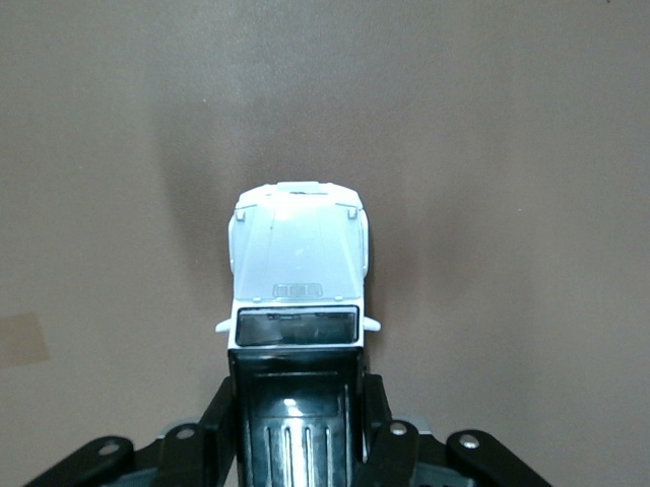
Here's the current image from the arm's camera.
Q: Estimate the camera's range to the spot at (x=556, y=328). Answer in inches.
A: 6.9 in
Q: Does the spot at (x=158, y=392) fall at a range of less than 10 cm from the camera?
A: No
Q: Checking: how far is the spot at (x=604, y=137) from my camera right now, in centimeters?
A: 16.0 cm
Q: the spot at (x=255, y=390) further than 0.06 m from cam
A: Yes
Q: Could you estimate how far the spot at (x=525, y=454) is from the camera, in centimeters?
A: 18.5 cm
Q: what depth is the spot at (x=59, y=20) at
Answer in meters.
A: 0.152 m
